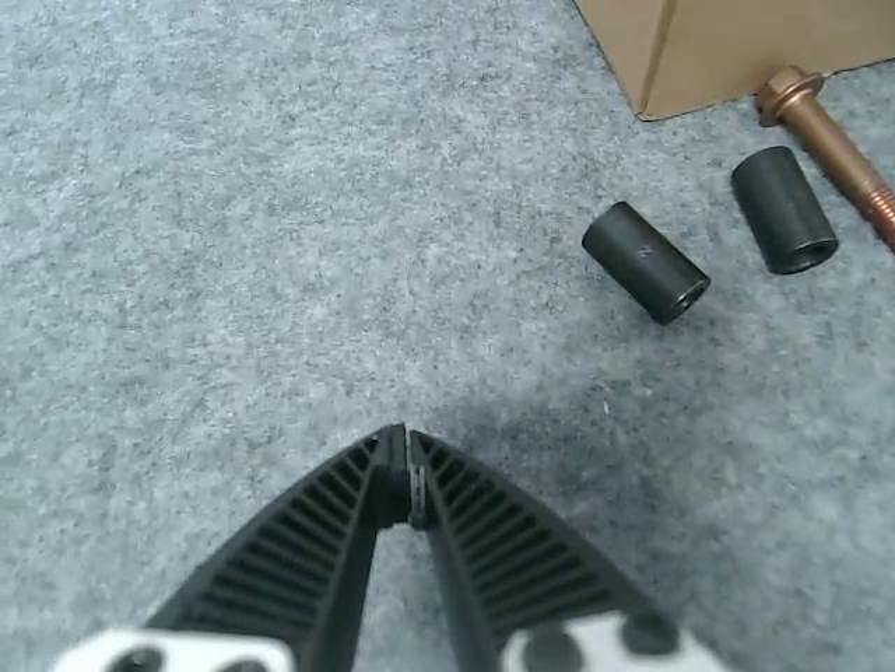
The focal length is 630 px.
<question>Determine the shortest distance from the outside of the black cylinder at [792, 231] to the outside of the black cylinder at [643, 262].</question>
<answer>~1 inch</answer>
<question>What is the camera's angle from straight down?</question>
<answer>~25°</answer>
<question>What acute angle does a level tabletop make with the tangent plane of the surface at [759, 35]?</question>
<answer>~89°</answer>
